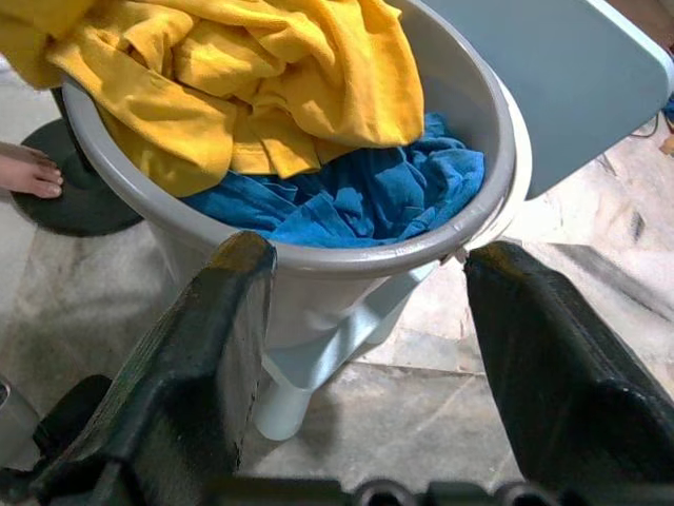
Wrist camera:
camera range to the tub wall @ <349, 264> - 22.8 centimeters
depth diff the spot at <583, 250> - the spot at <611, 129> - 71.7 centimeters
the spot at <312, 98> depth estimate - 28.5 centimeters
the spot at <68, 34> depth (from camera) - 24.4 centimeters
